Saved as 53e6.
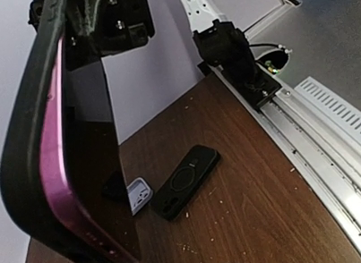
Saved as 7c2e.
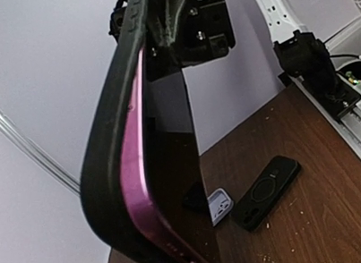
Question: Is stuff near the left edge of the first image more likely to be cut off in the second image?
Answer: No

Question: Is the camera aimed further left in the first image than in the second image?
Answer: No

